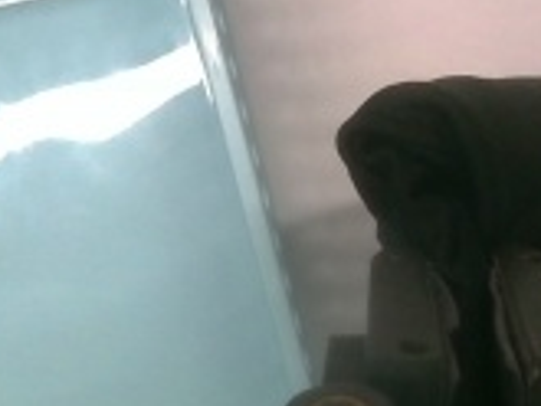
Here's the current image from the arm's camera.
Operator: Between the surface at (x=4, y=54) and the surface at (x=300, y=273), how far is it? Report lengths in cm.
Robot: 13.0
Operator: How far back from the lens is the surface at (x=4, y=54)? Report lengths in cm.
Robot: 27.3
Operator: Camera-to-surface at (x=77, y=175) range? Report lengths in cm.
Robot: 27.4
Operator: How far off is the surface at (x=181, y=139) from the surface at (x=159, y=342)? Report lengths in cm.
Robot: 7.6
Operator: is the surface at (x=136, y=289) closer than 10 cm to the camera
Reply YES or NO.
Robot: NO
Operator: Camera-to-surface at (x=290, y=188) range? Report lengths in cm.
Robot: 27.1
